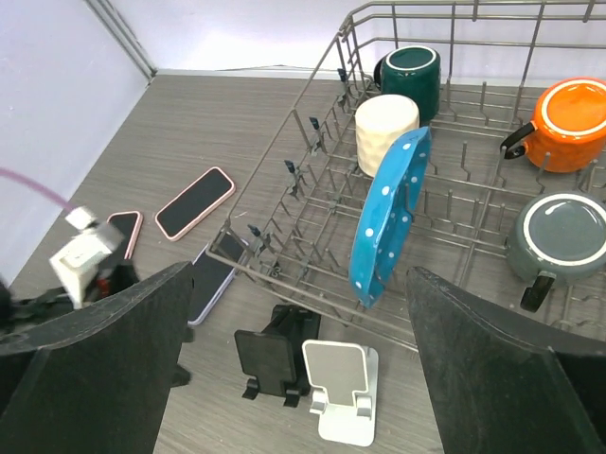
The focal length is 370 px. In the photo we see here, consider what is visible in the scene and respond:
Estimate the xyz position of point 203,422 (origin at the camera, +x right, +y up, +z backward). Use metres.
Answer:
(-0.135, -0.260, -0.488)

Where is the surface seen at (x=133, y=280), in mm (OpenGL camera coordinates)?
(-189, -60, -410)

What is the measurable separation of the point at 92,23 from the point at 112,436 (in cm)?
100.0

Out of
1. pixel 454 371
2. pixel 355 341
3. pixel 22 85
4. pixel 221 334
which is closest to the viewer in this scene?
pixel 454 371

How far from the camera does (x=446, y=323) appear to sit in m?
0.10

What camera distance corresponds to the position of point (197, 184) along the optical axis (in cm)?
68.8

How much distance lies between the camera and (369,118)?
19.20 inches

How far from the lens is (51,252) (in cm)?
72.8

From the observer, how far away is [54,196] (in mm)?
829

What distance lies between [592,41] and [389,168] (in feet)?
1.42

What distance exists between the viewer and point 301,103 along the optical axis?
0.72 metres

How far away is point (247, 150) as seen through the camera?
27.77 inches

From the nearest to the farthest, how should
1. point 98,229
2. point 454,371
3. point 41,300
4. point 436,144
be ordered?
point 454,371 → point 98,229 → point 41,300 → point 436,144

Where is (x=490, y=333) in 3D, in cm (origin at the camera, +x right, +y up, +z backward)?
(4.1, -2.3, -8.0)

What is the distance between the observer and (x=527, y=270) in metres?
0.38

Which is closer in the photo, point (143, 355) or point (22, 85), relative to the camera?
point (143, 355)

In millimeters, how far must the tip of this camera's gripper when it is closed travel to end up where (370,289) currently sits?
219

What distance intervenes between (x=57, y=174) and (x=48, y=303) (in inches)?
23.41

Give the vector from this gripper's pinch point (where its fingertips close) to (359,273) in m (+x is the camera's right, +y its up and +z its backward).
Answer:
(0.053, -0.025, -0.189)

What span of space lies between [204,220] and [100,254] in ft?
1.08

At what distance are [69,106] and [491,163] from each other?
866 mm

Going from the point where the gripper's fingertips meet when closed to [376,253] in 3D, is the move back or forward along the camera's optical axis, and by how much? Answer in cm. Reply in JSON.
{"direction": "forward", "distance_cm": 16.6}

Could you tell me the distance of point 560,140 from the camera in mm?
420

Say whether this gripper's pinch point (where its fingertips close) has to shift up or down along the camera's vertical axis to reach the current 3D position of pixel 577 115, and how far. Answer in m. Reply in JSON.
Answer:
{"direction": "up", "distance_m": 0.144}

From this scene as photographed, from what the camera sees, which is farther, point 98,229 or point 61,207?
point 61,207

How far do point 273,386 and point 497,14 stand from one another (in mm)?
588

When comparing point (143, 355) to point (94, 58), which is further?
point (94, 58)
